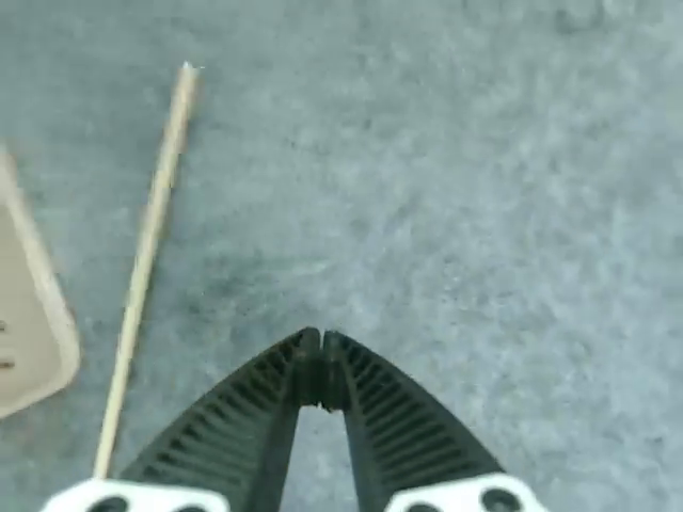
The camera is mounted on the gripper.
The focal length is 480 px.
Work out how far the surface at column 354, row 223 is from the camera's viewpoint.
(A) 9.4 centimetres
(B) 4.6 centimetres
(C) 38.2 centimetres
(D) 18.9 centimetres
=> D
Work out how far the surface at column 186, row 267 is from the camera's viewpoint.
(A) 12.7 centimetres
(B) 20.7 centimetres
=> B
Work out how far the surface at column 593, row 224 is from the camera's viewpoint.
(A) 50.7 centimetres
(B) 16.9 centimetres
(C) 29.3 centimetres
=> B
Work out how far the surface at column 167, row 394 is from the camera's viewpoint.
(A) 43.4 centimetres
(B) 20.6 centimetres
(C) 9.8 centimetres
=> B
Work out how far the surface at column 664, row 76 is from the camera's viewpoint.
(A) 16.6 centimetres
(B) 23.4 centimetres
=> A
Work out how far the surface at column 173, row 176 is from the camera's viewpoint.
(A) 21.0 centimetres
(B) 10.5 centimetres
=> A
